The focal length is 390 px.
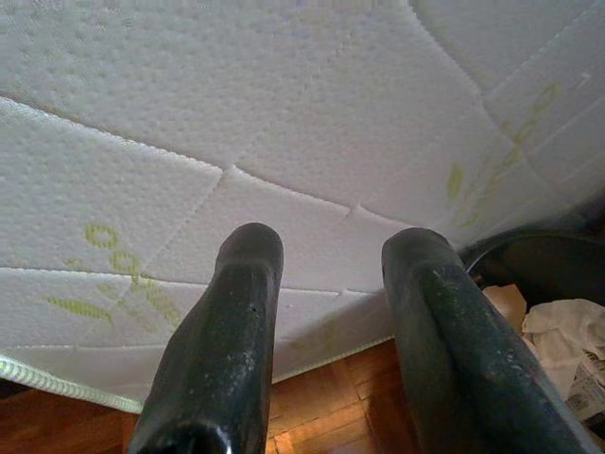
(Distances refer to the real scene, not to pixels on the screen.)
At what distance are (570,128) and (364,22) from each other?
0.232 metres

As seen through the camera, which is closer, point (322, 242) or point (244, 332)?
point (244, 332)

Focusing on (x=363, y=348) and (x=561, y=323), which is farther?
(x=363, y=348)

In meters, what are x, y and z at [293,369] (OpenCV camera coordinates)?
(-0.024, 0.237, 0.632)

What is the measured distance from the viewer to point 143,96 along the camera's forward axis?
0.151 meters

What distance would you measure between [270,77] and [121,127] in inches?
2.58

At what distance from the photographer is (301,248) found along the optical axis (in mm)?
298

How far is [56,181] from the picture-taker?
0.168 m

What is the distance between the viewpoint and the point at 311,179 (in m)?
0.231

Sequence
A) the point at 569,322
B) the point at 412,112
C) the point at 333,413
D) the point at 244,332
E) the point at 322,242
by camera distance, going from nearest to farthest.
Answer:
the point at 244,332 < the point at 412,112 < the point at 322,242 < the point at 569,322 < the point at 333,413

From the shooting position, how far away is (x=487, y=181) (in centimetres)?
32.5

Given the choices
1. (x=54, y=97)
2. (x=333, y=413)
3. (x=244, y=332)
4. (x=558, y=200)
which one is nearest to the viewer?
(x=244, y=332)

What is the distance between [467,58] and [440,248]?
6.10 inches

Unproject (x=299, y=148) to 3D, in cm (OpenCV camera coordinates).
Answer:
(-0.5, -4.1, 20.6)

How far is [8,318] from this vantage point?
240mm

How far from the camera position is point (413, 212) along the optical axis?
0.321 m

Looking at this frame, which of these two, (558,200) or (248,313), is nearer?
(248,313)

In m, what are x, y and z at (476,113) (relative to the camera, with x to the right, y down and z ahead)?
(0.105, -0.069, 0.239)

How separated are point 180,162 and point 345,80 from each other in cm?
8.7

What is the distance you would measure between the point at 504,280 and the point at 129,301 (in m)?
0.466

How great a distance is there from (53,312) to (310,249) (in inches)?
7.19

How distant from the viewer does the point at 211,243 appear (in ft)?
0.816

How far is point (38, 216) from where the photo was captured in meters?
0.180
